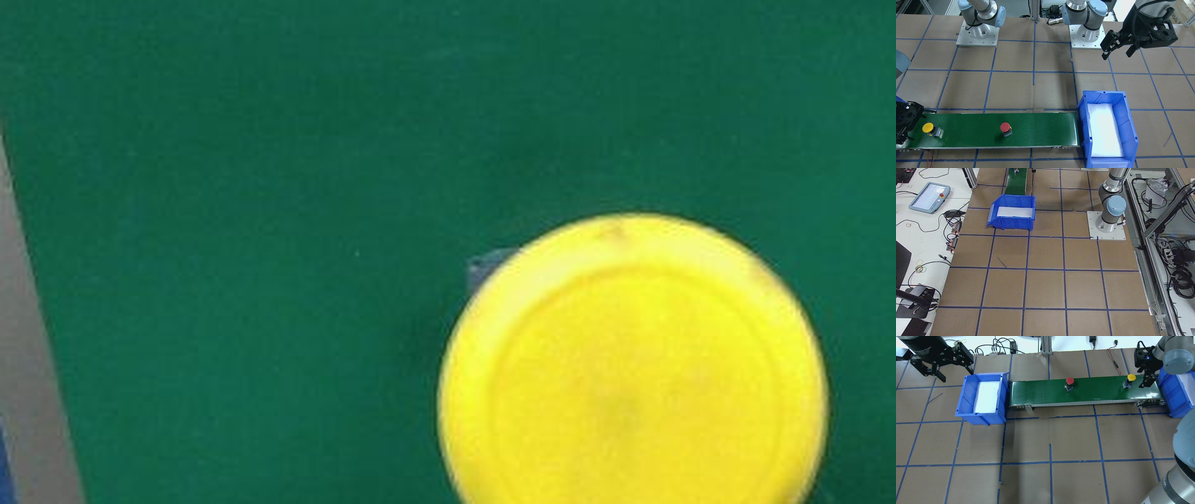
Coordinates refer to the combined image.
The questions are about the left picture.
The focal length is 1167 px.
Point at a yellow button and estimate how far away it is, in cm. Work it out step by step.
Position in the image: (631, 403)
Endpoints: (438, 407), (826, 407)
Size in the image = 826 − 438 = 388 px
Actual size ≈ 5.0 cm
Distance = focal length × actual size ÷ size in the image = 1167 × 5.0 ÷ 388 = 15.0 cm
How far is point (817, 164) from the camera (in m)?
0.186
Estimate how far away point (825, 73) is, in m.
0.185
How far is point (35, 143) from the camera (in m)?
0.177
